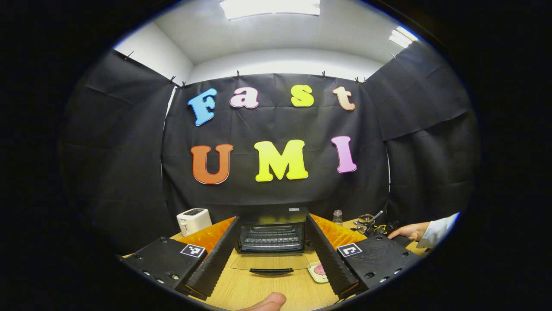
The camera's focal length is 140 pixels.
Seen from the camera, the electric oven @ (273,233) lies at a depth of 59.6 cm.
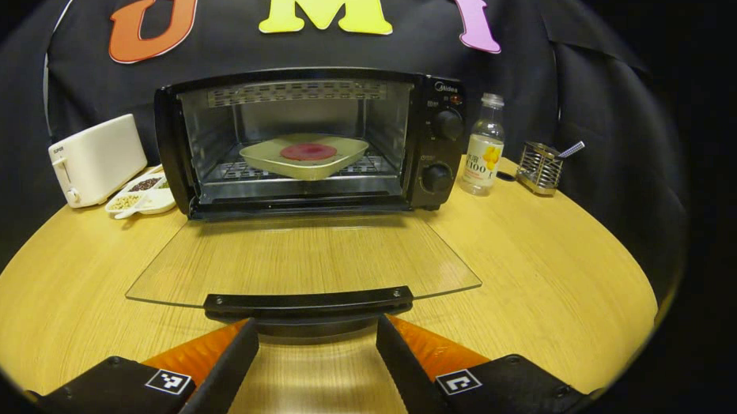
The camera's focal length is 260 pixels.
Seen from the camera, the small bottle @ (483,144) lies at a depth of 37.6 cm.
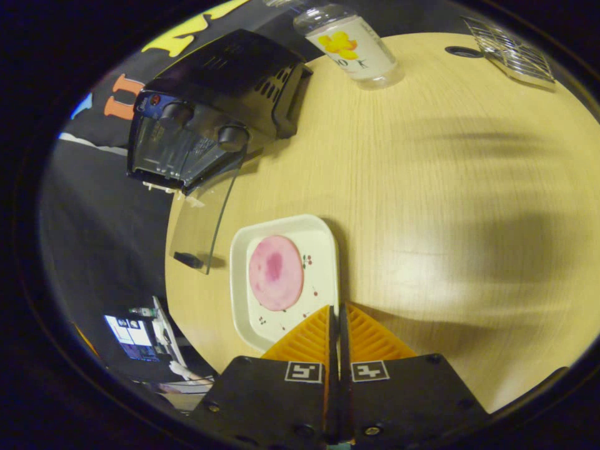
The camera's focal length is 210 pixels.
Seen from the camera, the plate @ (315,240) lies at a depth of 16.4 cm.
